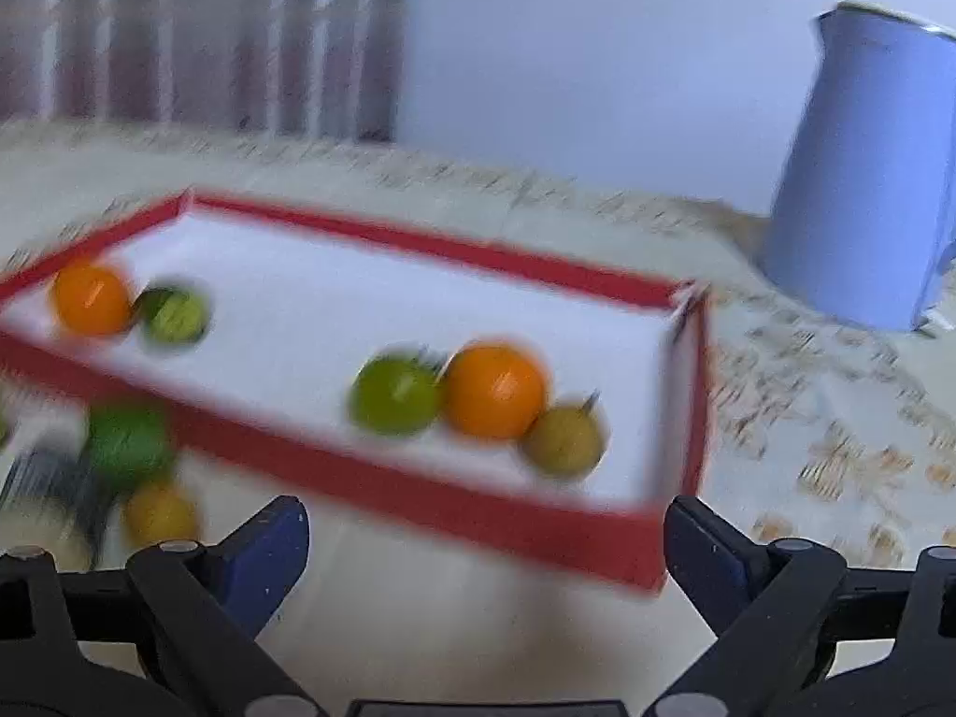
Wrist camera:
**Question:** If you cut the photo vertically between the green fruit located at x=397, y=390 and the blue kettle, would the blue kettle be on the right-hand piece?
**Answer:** yes

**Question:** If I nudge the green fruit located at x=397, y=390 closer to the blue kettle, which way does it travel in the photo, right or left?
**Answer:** right

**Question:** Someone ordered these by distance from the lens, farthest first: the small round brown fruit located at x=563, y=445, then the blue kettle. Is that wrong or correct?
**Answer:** wrong

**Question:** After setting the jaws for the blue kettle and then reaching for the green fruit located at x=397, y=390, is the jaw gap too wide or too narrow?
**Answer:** too wide

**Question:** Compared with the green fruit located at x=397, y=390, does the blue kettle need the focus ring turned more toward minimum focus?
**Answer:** no

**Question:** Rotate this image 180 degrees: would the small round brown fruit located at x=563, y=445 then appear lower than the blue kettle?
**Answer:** no

